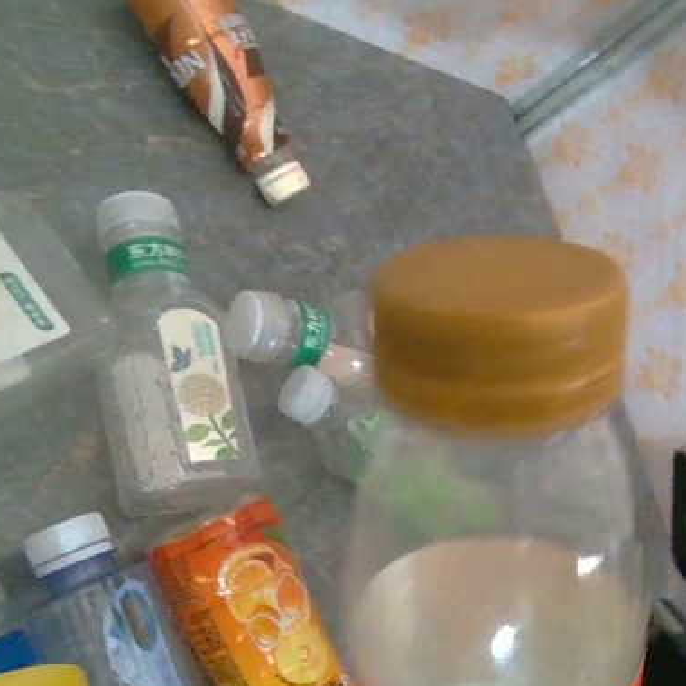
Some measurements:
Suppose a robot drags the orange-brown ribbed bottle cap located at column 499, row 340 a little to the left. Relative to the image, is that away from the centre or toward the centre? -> toward the centre
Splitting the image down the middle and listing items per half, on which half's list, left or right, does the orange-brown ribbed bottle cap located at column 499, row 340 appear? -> right
